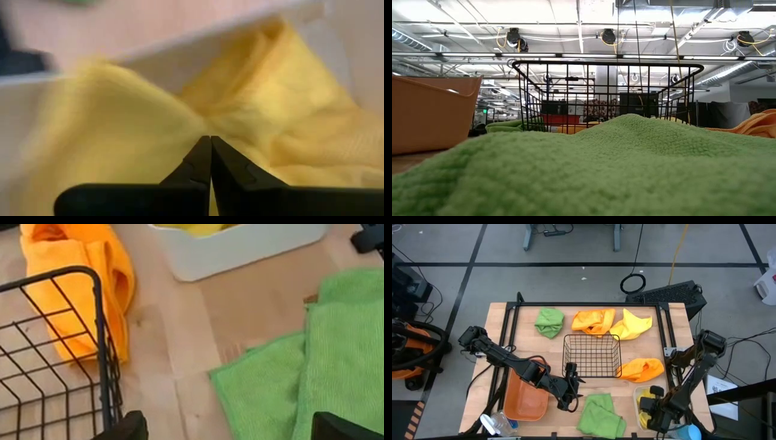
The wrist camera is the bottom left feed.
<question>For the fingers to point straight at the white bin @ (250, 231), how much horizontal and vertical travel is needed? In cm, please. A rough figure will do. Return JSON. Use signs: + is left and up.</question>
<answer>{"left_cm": -4, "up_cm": 6}</answer>
